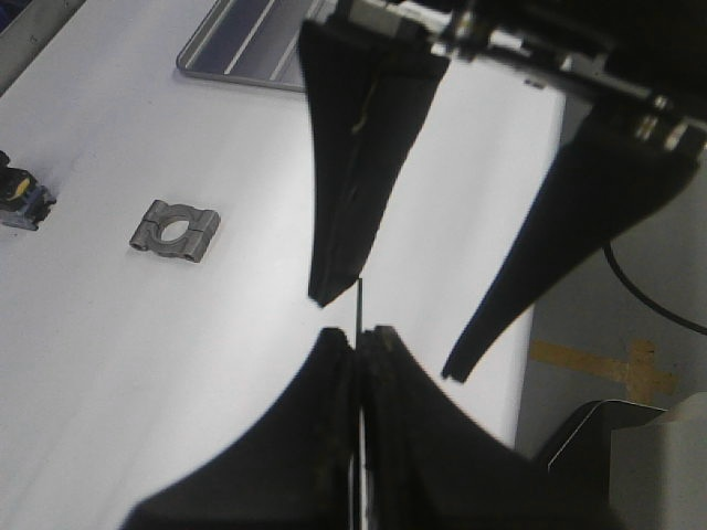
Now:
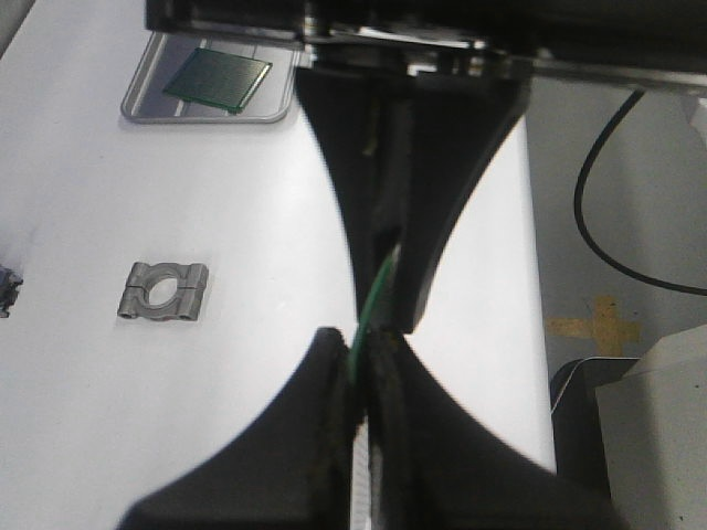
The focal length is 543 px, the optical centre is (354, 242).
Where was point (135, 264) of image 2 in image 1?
[155, 201]
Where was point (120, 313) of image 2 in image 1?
[132, 242]
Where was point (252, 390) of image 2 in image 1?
[235, 335]
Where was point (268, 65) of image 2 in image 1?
hidden
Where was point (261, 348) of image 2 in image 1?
[252, 298]
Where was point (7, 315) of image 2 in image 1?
[35, 228]
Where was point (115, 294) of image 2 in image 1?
[132, 225]
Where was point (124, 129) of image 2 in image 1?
[175, 80]
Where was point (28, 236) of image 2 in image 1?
[69, 162]
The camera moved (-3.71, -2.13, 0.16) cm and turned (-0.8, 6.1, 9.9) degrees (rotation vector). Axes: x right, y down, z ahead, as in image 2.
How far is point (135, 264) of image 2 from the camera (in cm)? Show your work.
Match in image 1: (155, 201)
Lens distortion: small
With the camera's turn undone = (155, 201) rotated by (0.8, -6.1, -9.9) degrees = (82, 233)
Parallax in x = 82 − 135 = -53 px
Pixels from centre = 82 − 354 = -272 px
Depth = (focal length × move right − pixels from centre × move ahead) ÷ parallax = (543 × (-3.71) − (-272) × 0.16) ÷ (-53) = (-2014.53 − (-43.52)) ÷ (-53) = -1971.01 ÷ (-53) = 37.2 cm
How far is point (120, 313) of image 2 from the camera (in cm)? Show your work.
Match in image 1: (132, 242)
Lens distortion: small
With the camera's turn undone = (132, 242) rotated by (0.8, -6.1, -9.9) degrees = (64, 280)
Parallax in x = 64 − 120 = -56 px
Pixels from centre = 64 − 354 = -290 px
Depth = (focal length × move right − pixels from centre × move ahead) ÷ parallax = (543 × (-3.71) − (-290) × 0.16) ÷ (-56) = (-2014.53 − (-46.4)) ÷ (-56) = -1968.13 ÷ (-56) = 35.1 cm
